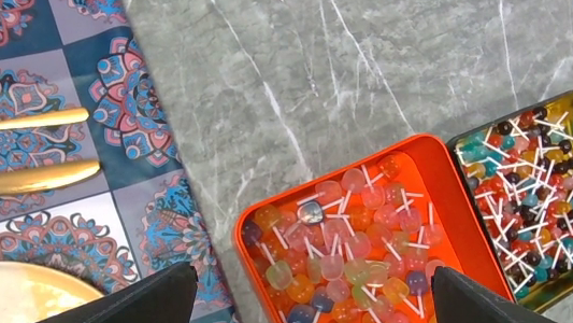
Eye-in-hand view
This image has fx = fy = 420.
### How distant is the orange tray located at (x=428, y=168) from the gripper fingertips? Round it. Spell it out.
Twenty-five centimetres.

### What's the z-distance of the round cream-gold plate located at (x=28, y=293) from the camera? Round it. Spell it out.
Twenty-nine centimetres.

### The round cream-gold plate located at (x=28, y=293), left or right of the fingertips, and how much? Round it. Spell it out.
Left twenty-one centimetres.

